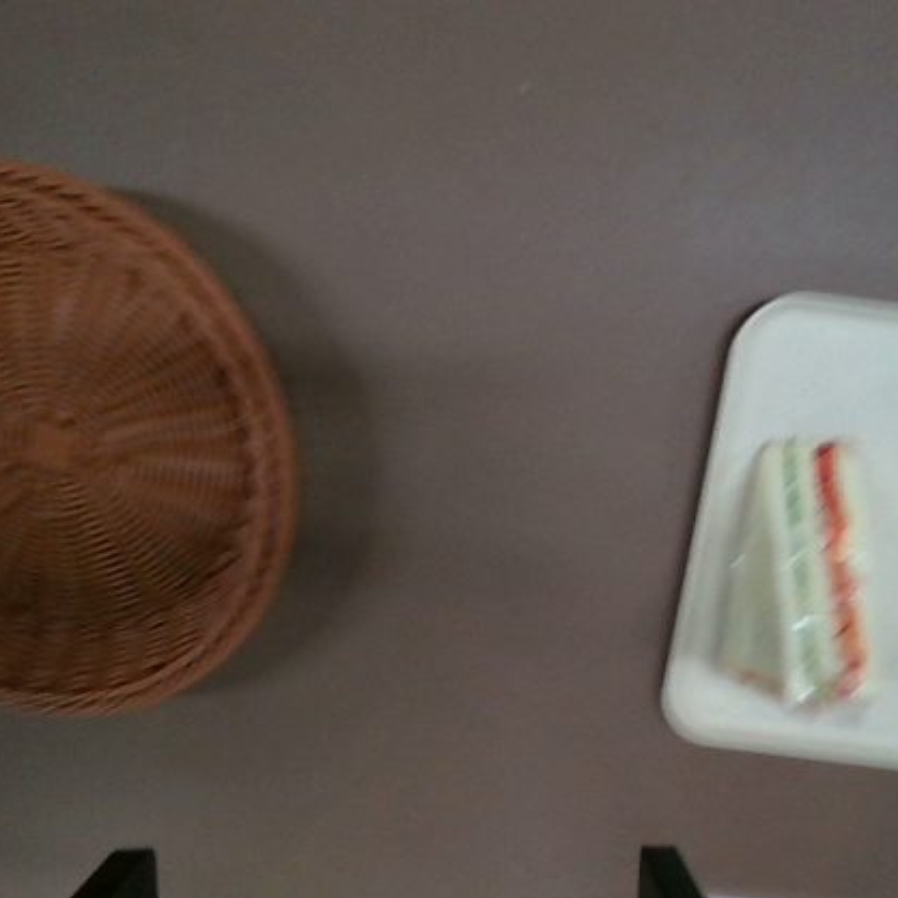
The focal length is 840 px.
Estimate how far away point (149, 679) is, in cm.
46.6
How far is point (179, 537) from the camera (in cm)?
48.6
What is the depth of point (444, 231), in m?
0.441
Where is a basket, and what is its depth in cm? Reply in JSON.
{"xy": [57, 440], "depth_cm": 47.5}
